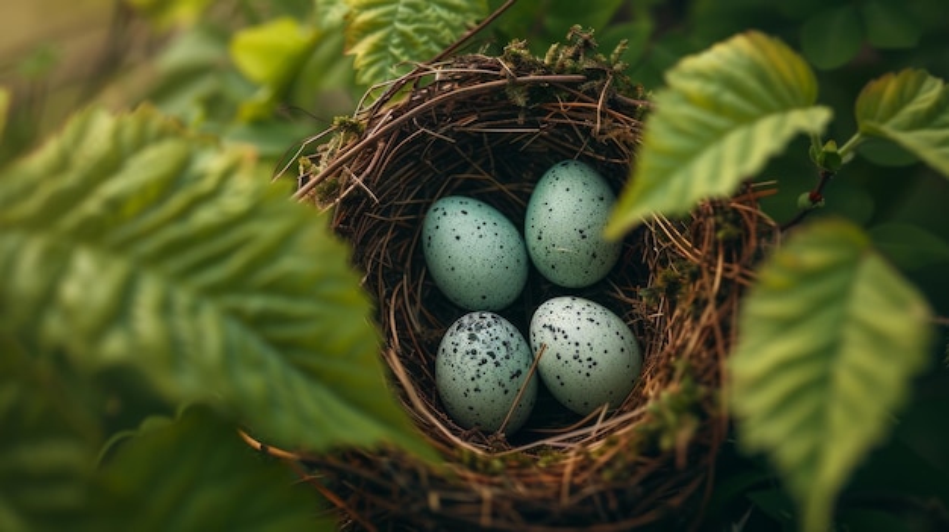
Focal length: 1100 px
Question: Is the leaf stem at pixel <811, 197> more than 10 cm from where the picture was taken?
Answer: yes

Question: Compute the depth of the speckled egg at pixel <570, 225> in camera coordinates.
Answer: approx. 25.6 cm

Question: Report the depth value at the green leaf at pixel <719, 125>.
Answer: approx. 18.7 cm

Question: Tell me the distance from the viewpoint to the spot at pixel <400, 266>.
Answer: approx. 26.8 cm

